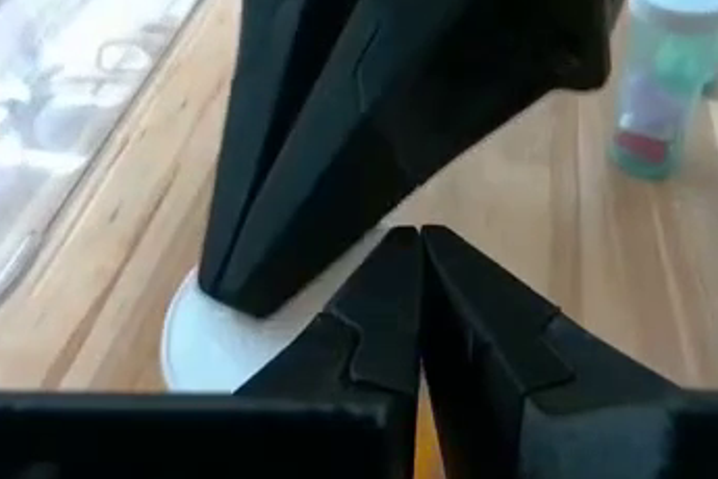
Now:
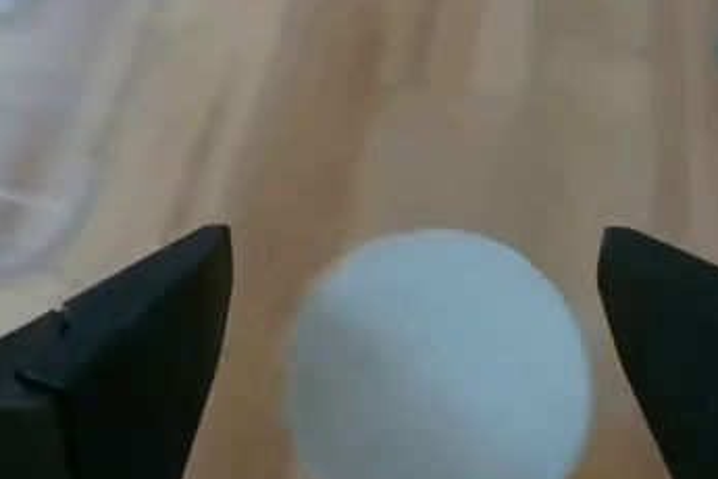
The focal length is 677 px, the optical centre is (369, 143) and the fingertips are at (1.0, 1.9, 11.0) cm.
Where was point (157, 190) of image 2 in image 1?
[92, 256]
